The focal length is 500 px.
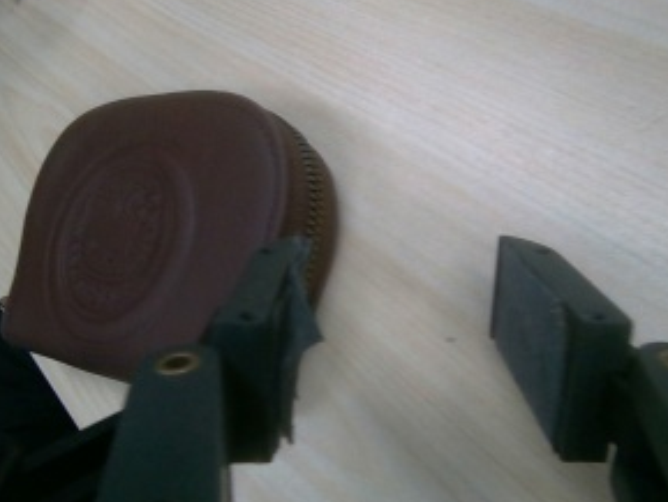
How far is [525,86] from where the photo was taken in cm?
13.1

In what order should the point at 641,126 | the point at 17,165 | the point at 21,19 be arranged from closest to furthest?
the point at 641,126 < the point at 17,165 < the point at 21,19

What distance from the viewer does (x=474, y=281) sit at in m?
0.128

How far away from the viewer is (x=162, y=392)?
0.062 m

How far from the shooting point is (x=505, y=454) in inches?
4.61

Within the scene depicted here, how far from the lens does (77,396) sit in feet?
0.604

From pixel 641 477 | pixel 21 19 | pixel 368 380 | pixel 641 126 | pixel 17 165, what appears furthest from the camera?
pixel 21 19

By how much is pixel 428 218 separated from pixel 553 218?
32mm

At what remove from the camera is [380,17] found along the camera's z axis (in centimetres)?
15.8

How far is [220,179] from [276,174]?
0.017 meters

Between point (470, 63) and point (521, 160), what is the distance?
34mm

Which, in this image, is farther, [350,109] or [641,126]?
[350,109]

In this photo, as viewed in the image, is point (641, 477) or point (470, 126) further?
point (470, 126)

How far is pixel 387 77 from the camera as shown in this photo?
0.153 m

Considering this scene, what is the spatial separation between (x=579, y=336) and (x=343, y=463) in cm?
8.7

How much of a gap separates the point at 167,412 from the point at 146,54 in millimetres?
191

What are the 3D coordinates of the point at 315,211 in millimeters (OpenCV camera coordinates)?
(-5, -11, 140)

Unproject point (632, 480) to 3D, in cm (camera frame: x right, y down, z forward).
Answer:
(4.0, 3.1, 6.5)

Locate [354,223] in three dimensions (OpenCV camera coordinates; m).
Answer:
(0.006, -0.008, 0.148)

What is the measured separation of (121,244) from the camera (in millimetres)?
150

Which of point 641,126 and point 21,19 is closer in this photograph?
point 641,126

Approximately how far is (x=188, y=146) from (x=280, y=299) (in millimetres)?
82

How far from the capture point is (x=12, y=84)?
0.835 ft
